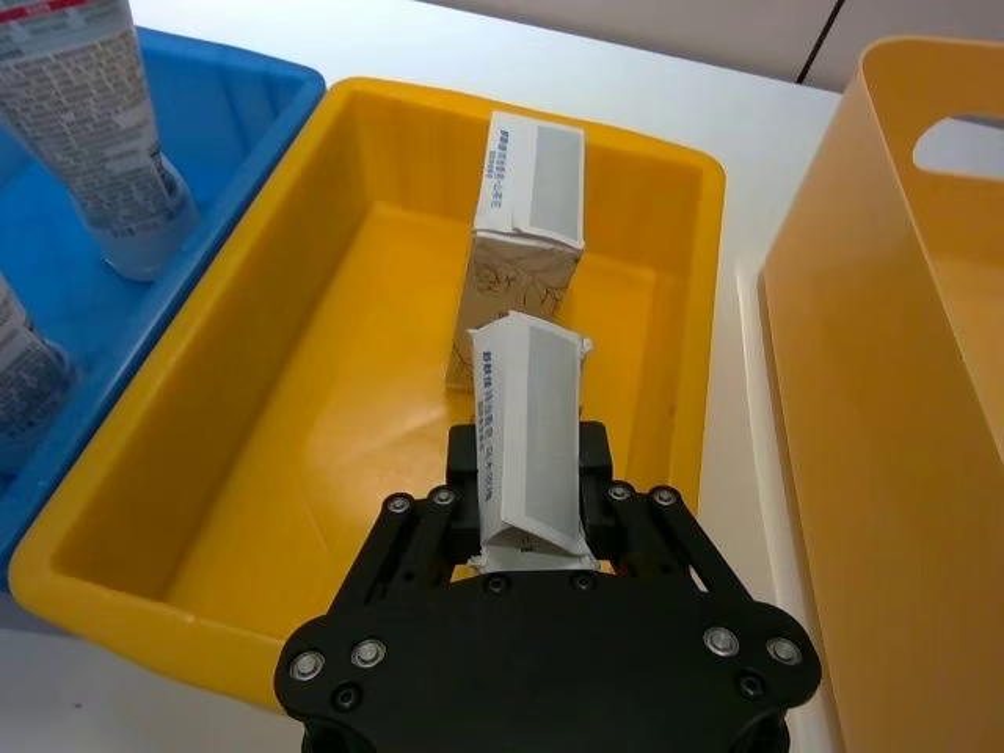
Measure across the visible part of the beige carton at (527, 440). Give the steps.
Real span ~ 2.6 cm
Endpoints: (476, 443), (579, 439)
Span in the image = sqrt((579 - 476)**2 + (443 - 439)**2) = 103 px
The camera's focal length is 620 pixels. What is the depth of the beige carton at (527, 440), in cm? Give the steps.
Depth = focal length * real span / span in the image = 620 * 2.6 / 103 = 15.7 cm
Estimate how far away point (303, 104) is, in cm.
26.2
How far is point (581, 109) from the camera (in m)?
0.38
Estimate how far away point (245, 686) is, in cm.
14.8
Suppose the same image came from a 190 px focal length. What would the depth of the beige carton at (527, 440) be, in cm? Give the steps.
Depth = focal length * real span / span in the image = 190 * 2.6 / 103 = 4.8 cm
